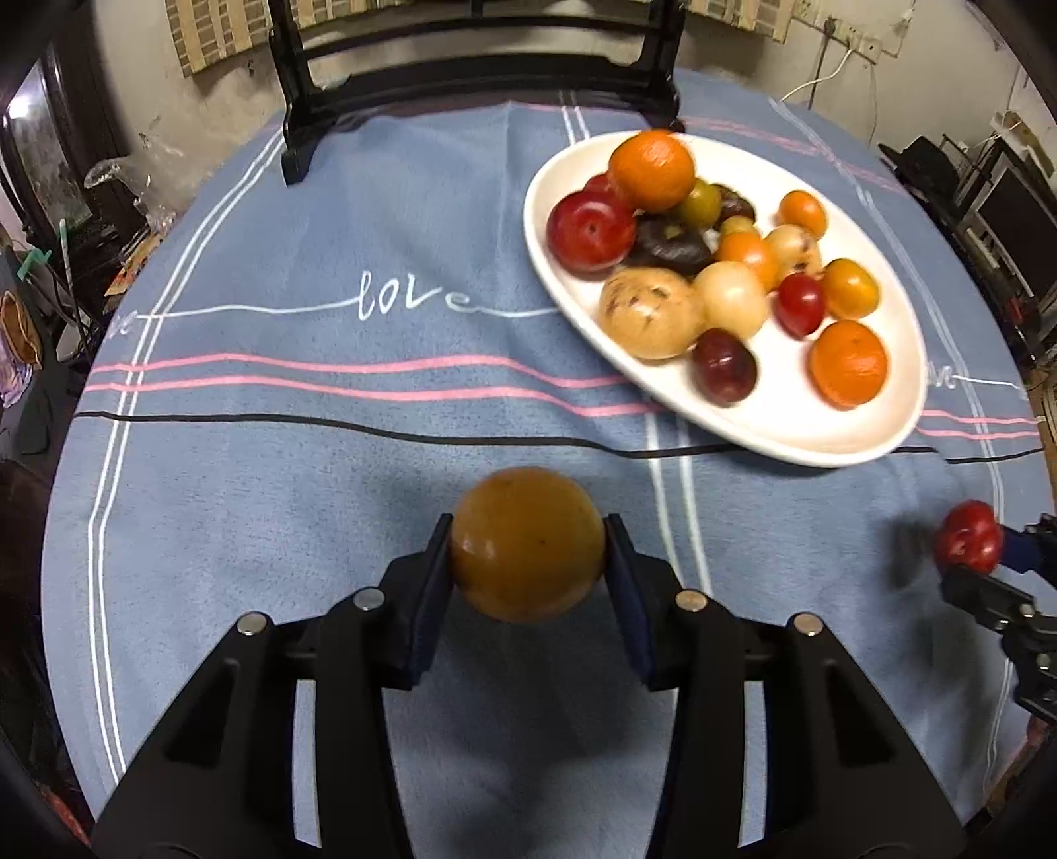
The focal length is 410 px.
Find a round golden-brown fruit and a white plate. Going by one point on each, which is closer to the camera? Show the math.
Round golden-brown fruit: pixel (526, 529), depth: about 10.0 cm
White plate: pixel (783, 421), depth: about 16.2 cm
Compare the depths: 10.0 < 16.2
Answer: round golden-brown fruit
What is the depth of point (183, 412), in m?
0.157
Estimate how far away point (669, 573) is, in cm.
8.8
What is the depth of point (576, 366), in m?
0.179
